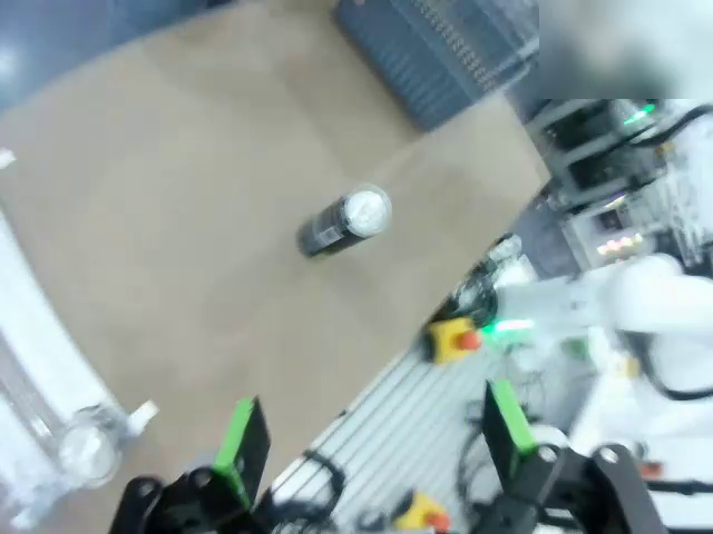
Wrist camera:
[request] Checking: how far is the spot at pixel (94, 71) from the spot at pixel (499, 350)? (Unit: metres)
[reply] approximately 0.951 m
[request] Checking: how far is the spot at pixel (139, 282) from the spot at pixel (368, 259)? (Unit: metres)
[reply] approximately 0.317 m
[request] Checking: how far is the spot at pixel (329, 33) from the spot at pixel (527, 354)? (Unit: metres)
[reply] approximately 0.806 m
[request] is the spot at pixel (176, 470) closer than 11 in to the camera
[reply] no
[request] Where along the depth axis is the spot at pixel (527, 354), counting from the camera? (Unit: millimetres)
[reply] approximately 896 mm
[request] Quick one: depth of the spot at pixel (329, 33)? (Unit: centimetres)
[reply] approximately 61.0 cm
